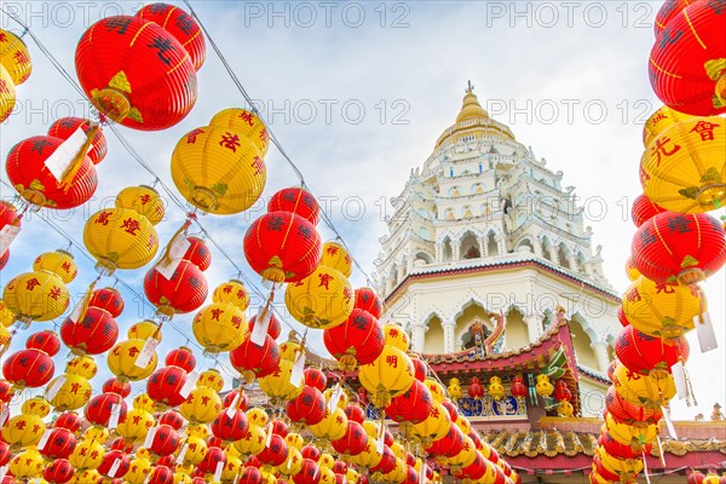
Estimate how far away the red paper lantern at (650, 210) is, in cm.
455.1
